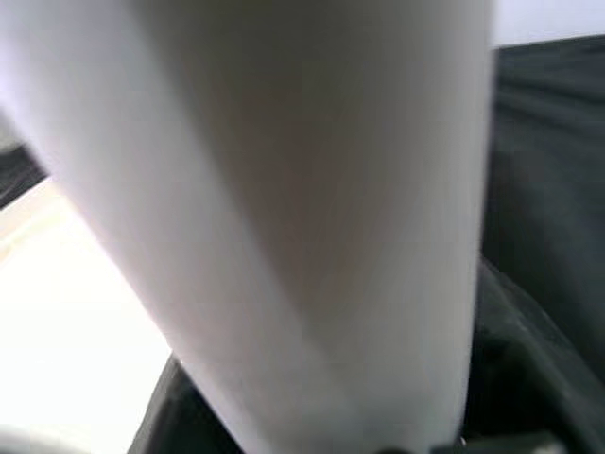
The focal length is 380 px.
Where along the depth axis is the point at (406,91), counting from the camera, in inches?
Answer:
It's roughly 1.6 in from the lens.
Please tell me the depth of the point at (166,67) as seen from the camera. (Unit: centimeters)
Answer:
The point at (166,67) sits about 3.6 cm away.
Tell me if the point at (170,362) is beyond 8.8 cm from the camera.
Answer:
No.
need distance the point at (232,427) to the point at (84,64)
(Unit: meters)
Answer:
My estimate is 0.059 m.
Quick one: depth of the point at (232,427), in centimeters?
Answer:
6.6 cm from the camera.
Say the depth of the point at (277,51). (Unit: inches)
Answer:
Roughly 1.4 in from the viewpoint.
